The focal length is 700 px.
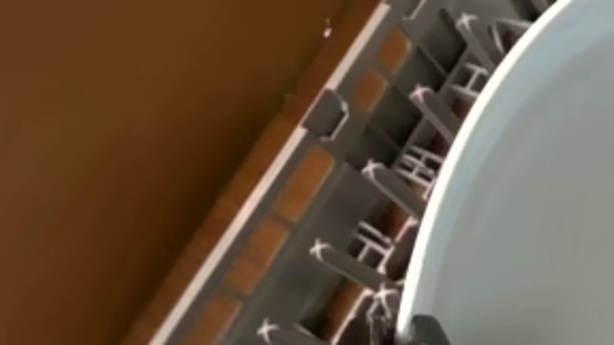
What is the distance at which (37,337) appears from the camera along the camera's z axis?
1.816 feet

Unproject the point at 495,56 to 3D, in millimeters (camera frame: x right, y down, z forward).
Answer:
(132, -81, 471)

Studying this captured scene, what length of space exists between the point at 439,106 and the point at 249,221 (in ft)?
0.479

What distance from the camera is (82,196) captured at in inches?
21.26

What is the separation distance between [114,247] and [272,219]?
184 mm

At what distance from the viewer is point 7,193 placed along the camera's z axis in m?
0.508

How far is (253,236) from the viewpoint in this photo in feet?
1.426

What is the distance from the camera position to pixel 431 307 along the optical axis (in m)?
0.101

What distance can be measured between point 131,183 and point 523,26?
12.50 inches

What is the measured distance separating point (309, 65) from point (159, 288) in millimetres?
224

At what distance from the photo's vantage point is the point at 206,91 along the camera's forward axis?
0.573 meters

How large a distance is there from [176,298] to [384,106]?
0.793 feet

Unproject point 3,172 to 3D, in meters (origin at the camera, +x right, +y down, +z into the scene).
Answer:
(-0.203, -0.002, 0.502)

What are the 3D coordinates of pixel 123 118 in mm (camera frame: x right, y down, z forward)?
(-135, -41, 540)

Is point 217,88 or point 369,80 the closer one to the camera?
point 369,80

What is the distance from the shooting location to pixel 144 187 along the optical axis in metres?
0.568

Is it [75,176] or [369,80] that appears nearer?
[369,80]

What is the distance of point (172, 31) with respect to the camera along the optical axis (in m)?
0.541

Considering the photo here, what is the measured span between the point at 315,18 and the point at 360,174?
0.680 feet

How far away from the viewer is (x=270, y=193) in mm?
433
